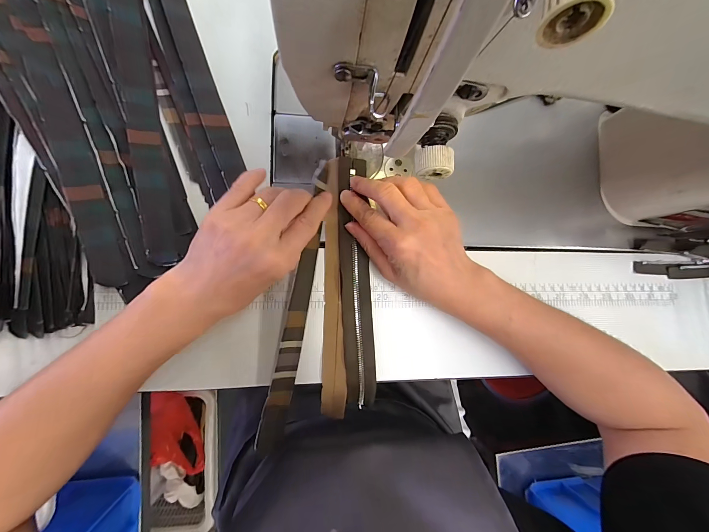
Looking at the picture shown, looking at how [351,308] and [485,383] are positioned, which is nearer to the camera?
[351,308]

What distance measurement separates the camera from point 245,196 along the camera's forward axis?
8.22 inches

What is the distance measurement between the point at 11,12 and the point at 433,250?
366mm

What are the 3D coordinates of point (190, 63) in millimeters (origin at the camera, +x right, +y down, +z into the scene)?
(-139, -172, 254)

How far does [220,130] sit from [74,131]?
0.342ft

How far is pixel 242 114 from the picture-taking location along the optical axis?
10.54 inches

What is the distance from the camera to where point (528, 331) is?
0.247m

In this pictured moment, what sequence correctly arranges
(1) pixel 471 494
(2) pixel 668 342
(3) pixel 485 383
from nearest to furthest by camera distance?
(1) pixel 471 494
(2) pixel 668 342
(3) pixel 485 383

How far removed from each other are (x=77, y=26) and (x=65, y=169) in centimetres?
11.8

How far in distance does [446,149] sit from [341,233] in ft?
0.445

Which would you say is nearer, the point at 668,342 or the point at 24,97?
the point at 24,97

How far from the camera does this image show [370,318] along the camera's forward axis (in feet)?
0.876

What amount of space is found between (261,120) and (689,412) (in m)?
0.432

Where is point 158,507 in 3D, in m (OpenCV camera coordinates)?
(-0.515, 0.634, 0.785)

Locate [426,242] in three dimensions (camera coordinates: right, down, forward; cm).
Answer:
(5.5, -1.8, 22.8)

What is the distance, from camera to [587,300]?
0.297 metres

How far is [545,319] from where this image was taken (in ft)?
0.811

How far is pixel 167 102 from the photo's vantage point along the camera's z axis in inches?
10.13

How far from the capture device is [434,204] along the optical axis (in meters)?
0.243

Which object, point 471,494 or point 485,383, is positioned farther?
point 485,383

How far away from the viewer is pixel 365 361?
10.42 inches

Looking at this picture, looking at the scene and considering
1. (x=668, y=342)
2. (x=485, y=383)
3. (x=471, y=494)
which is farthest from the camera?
(x=485, y=383)

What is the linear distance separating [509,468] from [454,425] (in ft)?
0.790
